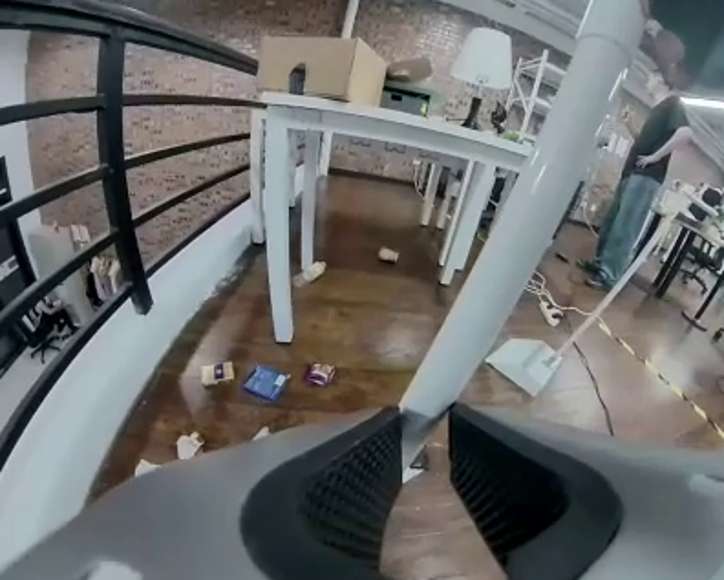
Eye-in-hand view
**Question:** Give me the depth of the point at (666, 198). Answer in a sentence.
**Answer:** The point at (666, 198) has a depth from the camera of 5.0 ft.

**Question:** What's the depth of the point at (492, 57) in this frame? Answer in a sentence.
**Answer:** From where the picture was taken, the point at (492, 57) is about 2.1 ft away.

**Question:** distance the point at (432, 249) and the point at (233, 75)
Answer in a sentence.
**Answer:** The segment joining the point at (432, 249) and the point at (233, 75) has a length of 10.7 ft.

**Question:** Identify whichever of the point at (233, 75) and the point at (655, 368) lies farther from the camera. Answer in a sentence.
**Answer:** Seen from the camera, of the point at (233, 75) and the point at (655, 368) the further one is the point at (233, 75).

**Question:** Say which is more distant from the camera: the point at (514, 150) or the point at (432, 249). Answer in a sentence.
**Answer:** Between the point at (514, 150) and the point at (432, 249), the more distant from the lens is the point at (432, 249).

